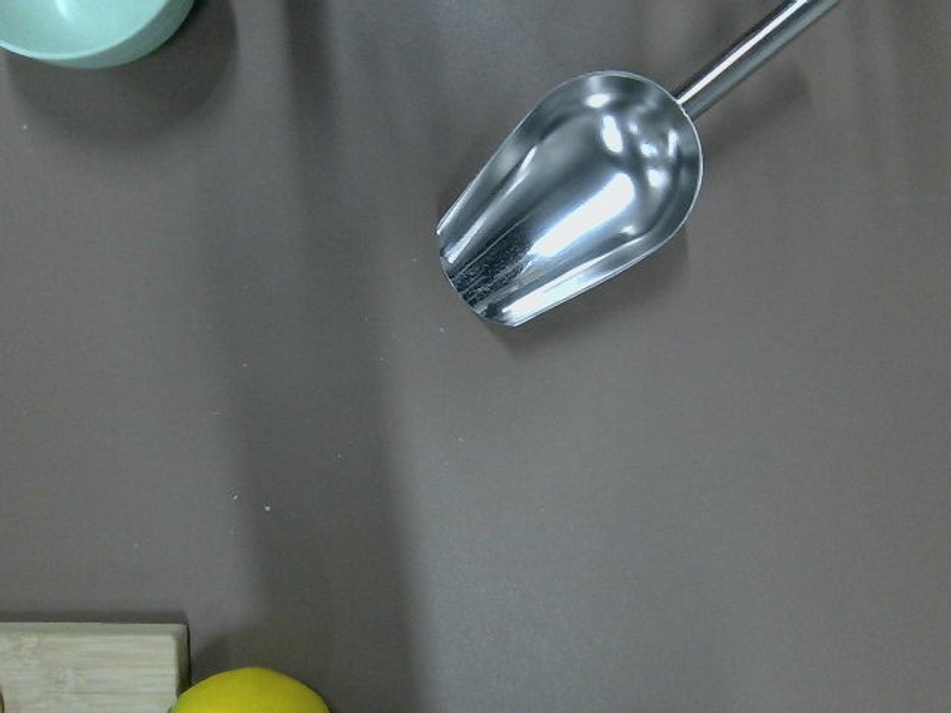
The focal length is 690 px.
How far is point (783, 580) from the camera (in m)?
0.389
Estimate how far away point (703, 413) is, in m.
0.389
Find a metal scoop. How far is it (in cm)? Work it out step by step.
Pixel: (592, 181)
Edge pixels: (578, 77), (696, 195)
Size in pixels = √((696 - 578)² + (195 - 77)²) = 167 px
Actual size ≈ 8.6 cm
Depth = focal length · actual size / size in pixels = 690 · 8.6 / 167 = 35.5 cm
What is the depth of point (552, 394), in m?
0.392
